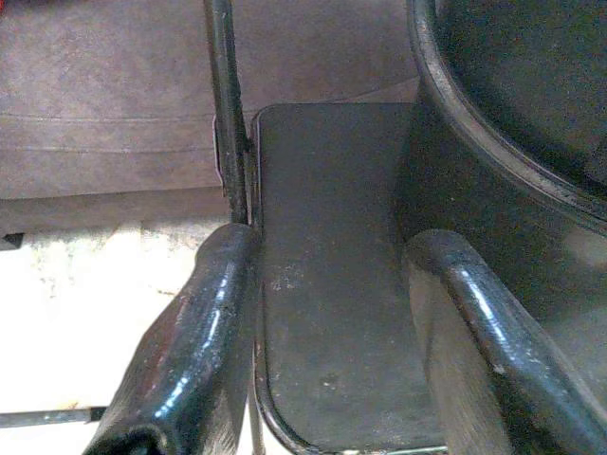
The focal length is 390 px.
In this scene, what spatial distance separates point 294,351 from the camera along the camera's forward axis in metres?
0.314

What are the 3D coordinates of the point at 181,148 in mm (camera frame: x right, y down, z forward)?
(-165, -101, 505)

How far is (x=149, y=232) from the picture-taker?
32.30 inches

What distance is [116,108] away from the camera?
1.500 ft

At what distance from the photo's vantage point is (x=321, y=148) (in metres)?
0.434

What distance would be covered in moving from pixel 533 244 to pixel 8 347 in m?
0.849

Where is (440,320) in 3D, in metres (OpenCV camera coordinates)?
(0.027, 0.020, 0.080)

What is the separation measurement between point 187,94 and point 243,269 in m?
0.439

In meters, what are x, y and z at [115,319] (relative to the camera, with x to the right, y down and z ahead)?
(-0.365, 0.179, 0.731)

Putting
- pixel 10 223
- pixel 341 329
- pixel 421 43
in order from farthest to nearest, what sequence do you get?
pixel 10 223
pixel 341 329
pixel 421 43

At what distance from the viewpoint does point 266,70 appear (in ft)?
1.549

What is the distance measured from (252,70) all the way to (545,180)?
0.381 m

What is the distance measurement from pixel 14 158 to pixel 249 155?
0.299m

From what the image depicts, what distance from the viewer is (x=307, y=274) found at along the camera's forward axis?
35.0 centimetres

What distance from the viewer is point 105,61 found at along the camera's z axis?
0.441 metres

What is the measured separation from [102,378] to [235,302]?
2.461ft

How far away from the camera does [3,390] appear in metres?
0.663

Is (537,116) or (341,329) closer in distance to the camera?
(537,116)

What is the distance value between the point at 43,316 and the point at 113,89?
20.17 inches

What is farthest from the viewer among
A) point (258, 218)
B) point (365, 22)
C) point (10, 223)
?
point (10, 223)

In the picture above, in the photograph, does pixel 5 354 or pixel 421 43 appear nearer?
pixel 421 43

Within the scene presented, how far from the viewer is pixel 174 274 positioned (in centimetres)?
77.9

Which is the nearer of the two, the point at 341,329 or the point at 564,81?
the point at 564,81
